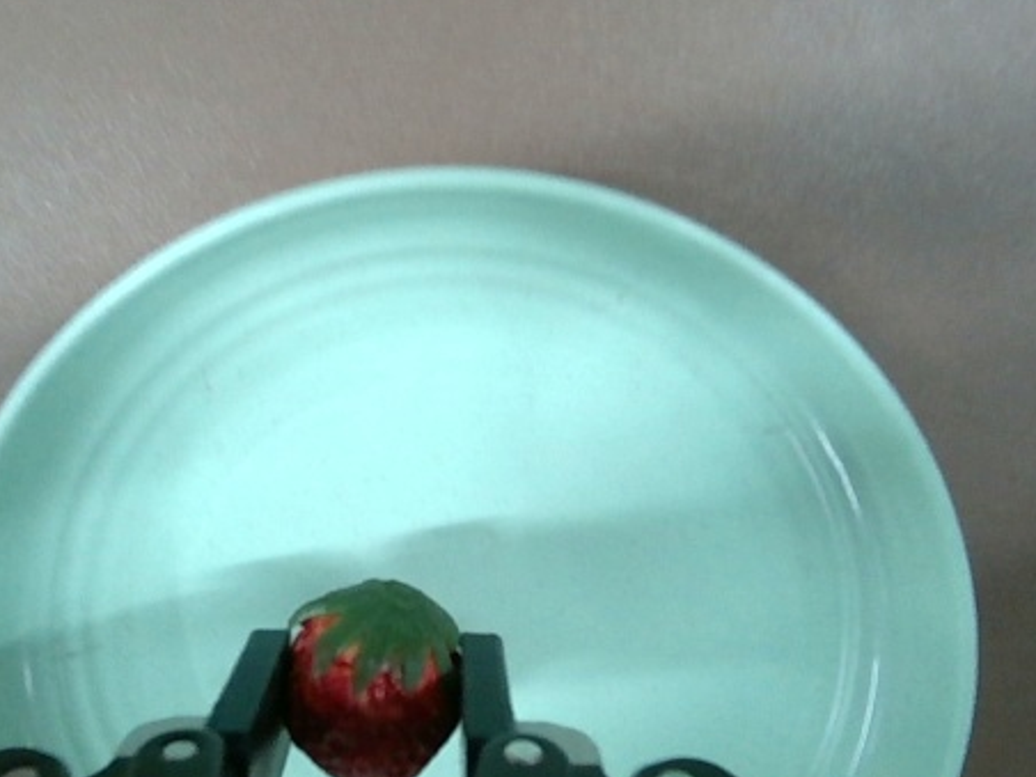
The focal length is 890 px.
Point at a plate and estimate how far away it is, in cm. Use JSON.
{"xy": [652, 441], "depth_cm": 17.9}
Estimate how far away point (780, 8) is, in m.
0.169
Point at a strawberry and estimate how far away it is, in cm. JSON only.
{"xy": [367, 686], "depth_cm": 13.9}
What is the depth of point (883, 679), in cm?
17.5
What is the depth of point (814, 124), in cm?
17.3
